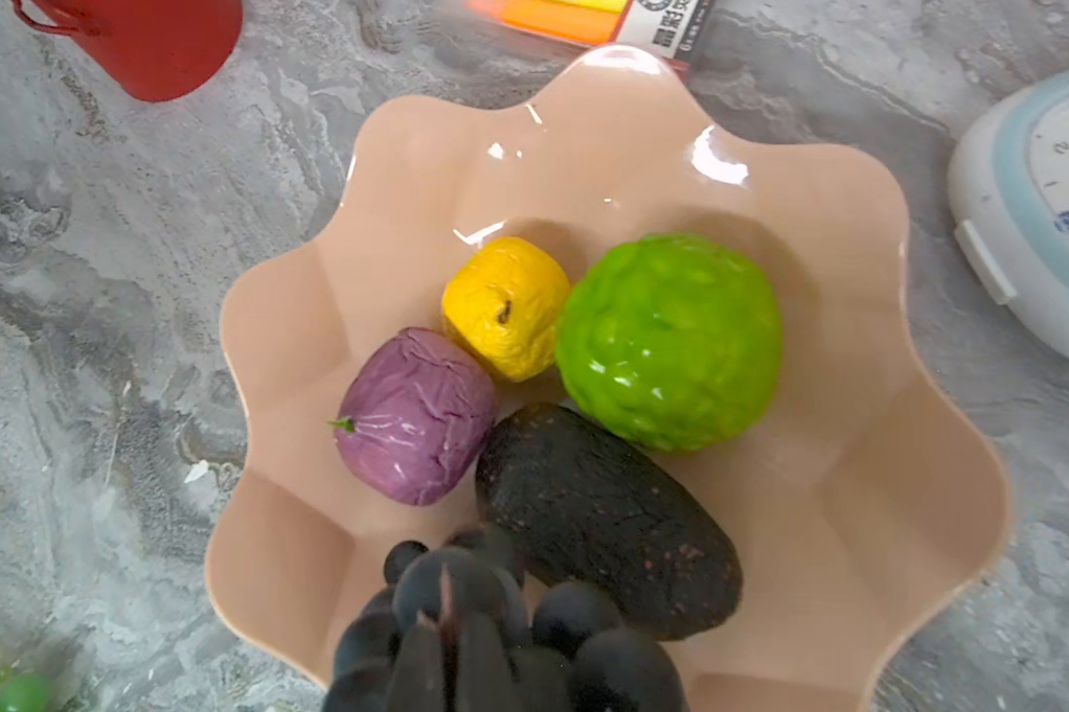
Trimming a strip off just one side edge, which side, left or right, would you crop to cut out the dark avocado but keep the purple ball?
right

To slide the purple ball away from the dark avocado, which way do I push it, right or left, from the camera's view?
left

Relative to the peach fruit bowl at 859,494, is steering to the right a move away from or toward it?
toward

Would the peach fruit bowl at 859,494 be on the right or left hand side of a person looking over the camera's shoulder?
right

